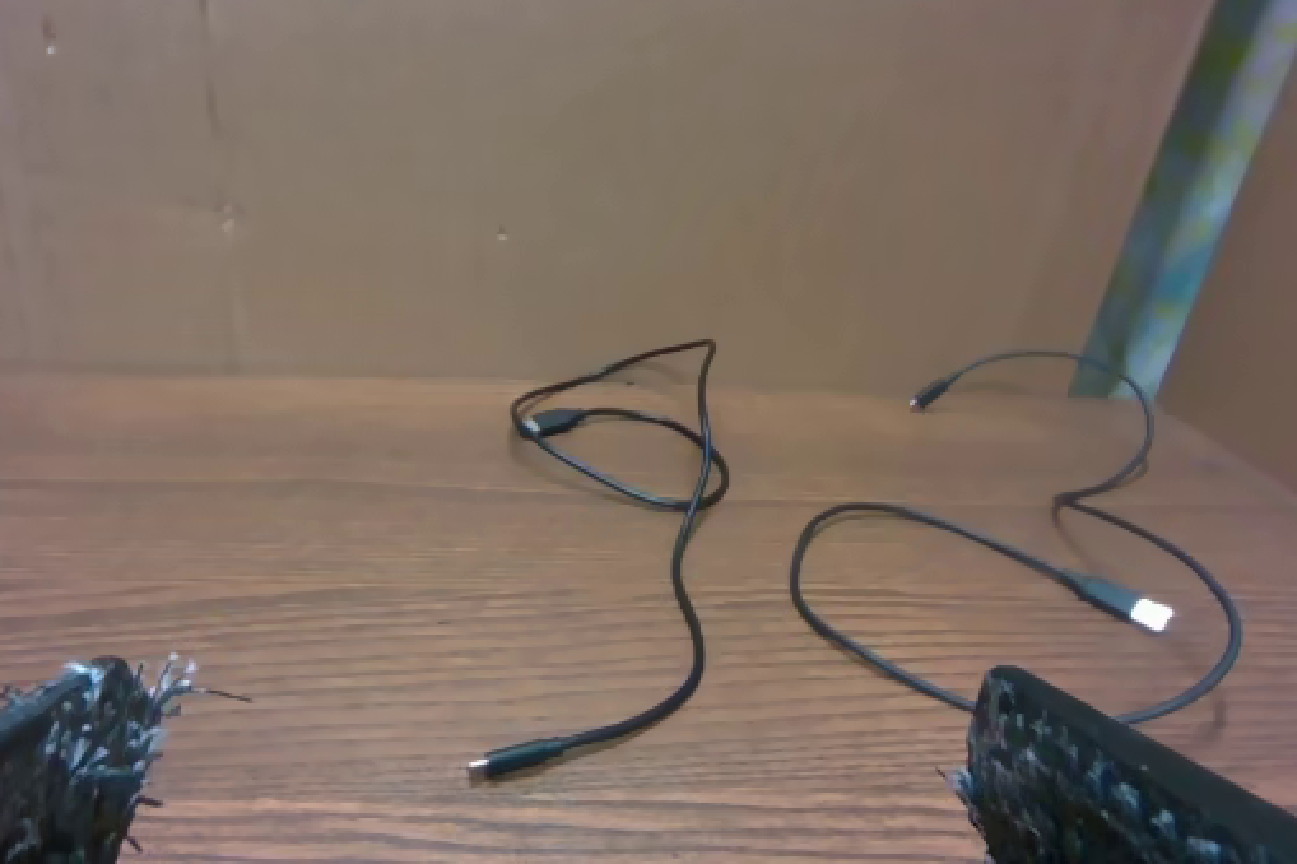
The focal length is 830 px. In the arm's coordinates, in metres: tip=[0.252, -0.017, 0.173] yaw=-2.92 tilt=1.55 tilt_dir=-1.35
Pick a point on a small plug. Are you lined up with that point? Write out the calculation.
Small plug: at (1102, 592)
Spot straight below the gripper: below the picture
Error right in the picture ≈ 0.285 m
Error up in the picture ≈ 0.271 m
Picture right, in the arm's axes = (cos(yaw), sin(yaw)) = (cos(-2.92), sin(-2.92)) = (-0.976, -0.220)
Picture up, in the arm's axes = (-sin(yaw), cos(yaw)) = (0.220, -0.976)
Move = error right * picture right + error up * picture up = 0.285 * (-0.976, -0.220) + 0.271 * (0.220, -0.976) = (-0.219, -0.327) m
Goal = tip + move = (0.252, -0.017) + (-0.219, -0.327) = (0.033, -0.344) m
Length of the move = sqrt((-0.219)^2 + (-0.327)^2) = 0.394 m
Lined up (within 0.02 m)? 0.394 >= 0.02, so no
